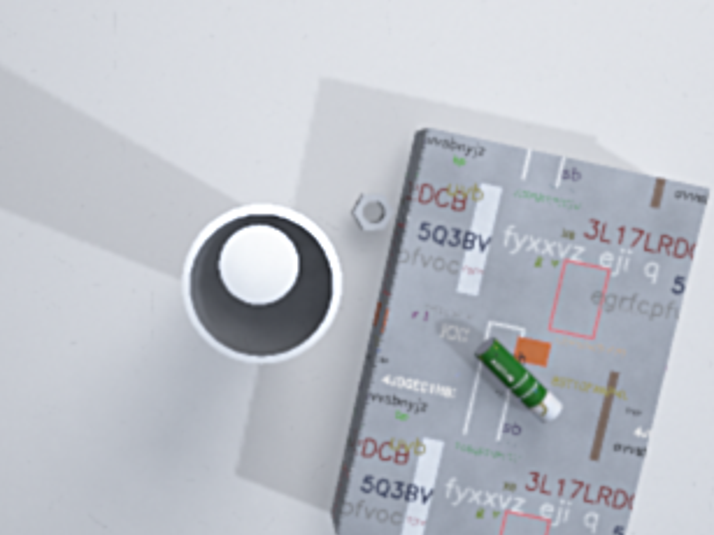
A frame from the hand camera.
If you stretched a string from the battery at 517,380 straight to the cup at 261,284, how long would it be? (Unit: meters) 0.143 meters
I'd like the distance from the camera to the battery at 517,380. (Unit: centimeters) 44.1 centimeters
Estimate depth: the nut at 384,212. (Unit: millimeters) 461 millimeters
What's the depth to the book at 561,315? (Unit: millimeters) 455 millimeters
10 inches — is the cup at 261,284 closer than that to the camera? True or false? false
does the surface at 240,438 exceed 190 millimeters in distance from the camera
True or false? true
